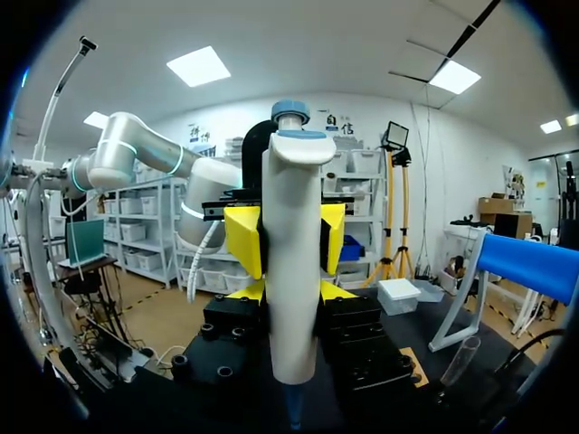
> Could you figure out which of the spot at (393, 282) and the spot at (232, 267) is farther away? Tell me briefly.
The spot at (232, 267), I'd say.
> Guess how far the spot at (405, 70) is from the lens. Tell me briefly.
It's roughly 4.9 feet from the lens.
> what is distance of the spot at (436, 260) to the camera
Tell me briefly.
Somewhere near 7.1 feet.
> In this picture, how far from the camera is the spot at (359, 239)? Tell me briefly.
Close to 7.5 feet.
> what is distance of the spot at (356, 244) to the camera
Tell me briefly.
Roughly 5.9 feet.
